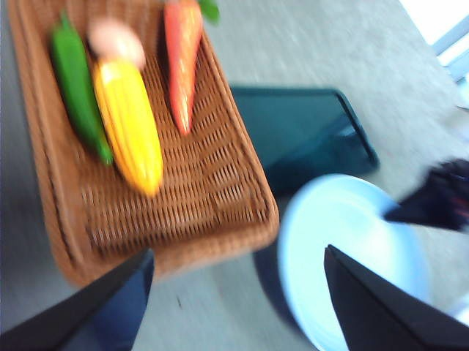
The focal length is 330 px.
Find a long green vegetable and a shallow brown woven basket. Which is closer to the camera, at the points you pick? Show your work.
Long green vegetable: pixel (78, 84), depth ~ 31.5 cm
Shallow brown woven basket: pixel (220, 212), depth ~ 35.7 cm
Compare the depths: 31.5 < 35.7
Closer: long green vegetable
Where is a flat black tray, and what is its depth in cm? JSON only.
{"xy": [308, 131], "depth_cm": 51.1}
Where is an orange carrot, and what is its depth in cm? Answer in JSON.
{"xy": [182, 58], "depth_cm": 37.0}
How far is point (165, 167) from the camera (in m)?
0.357
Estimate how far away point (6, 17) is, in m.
0.359
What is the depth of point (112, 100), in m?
0.307
